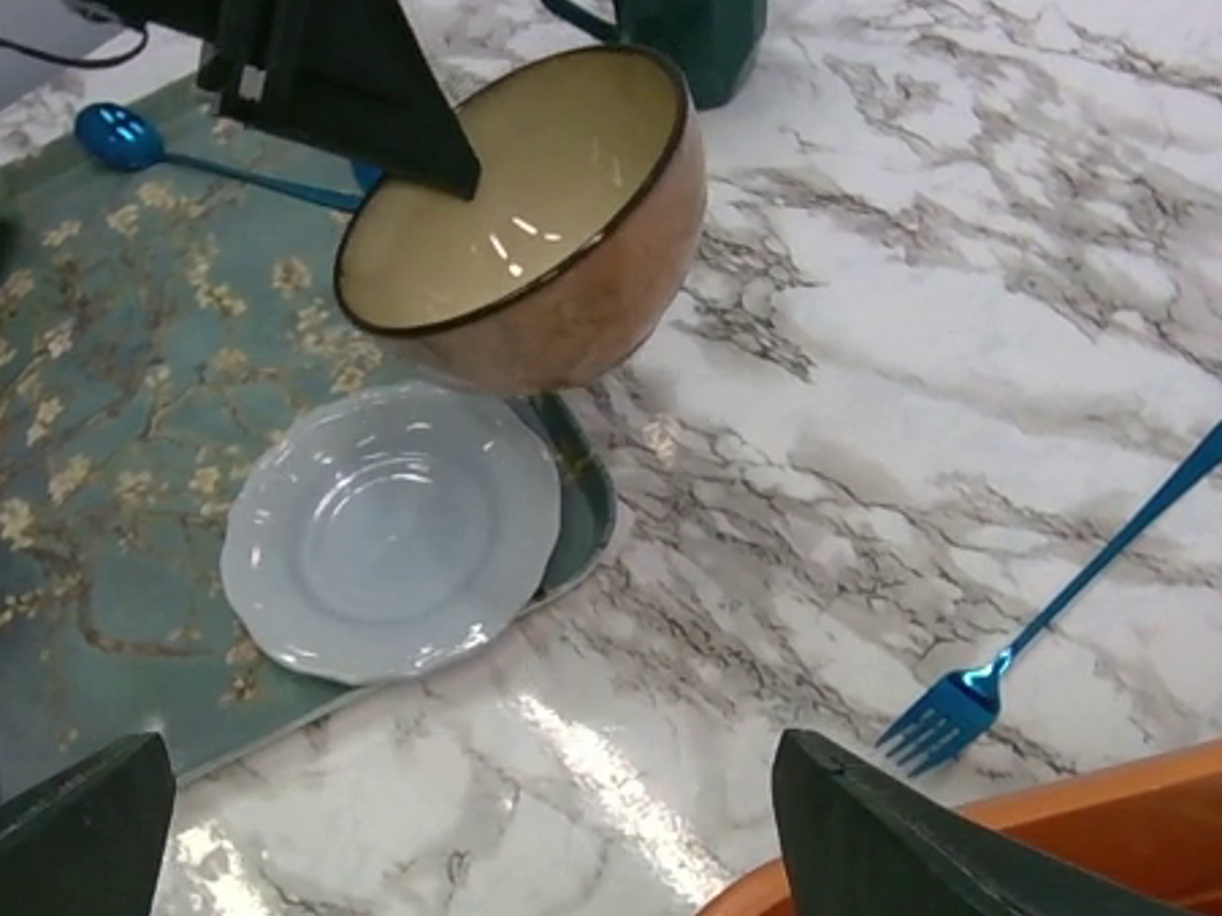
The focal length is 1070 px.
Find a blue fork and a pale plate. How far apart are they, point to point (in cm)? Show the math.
Blue fork: pixel (957, 708), depth: about 39.2 cm
Pale plate: pixel (391, 532), depth: about 46.6 cm
Offset across the image: about 22.9 cm
Depth offset = 46.6 - 39.2 = 7.4 cm
Distance = sqrt(offset across the image^2 + depth offset^2) = sqrt(22.9^2 + 7.4^2) = 24.1 cm
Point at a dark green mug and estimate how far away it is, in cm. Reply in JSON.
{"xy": [700, 14], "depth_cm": 51.1}
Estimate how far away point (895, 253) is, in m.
0.499
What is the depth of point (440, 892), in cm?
40.3
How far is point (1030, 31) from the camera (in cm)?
54.9
